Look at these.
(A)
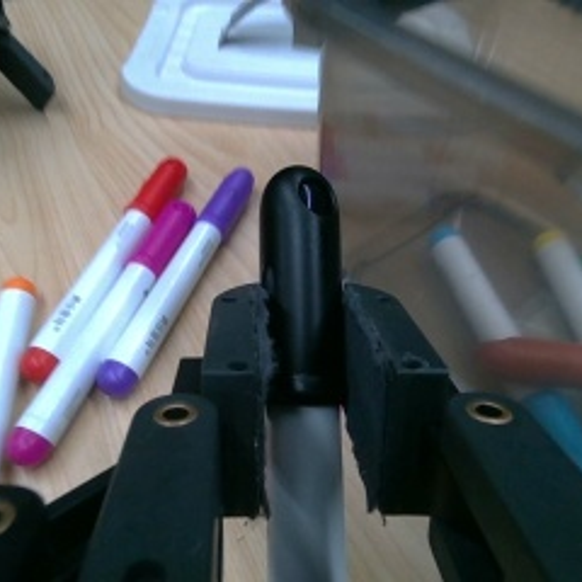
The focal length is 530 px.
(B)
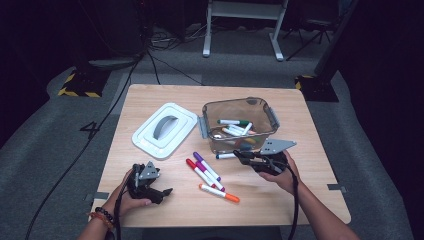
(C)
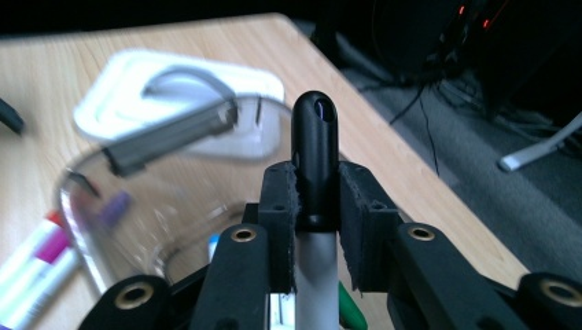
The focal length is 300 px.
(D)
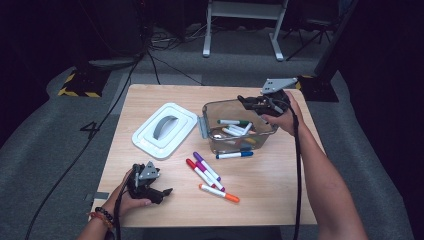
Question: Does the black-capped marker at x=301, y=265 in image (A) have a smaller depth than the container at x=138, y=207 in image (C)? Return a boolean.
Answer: True

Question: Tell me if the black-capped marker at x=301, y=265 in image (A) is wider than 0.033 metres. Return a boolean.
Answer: False

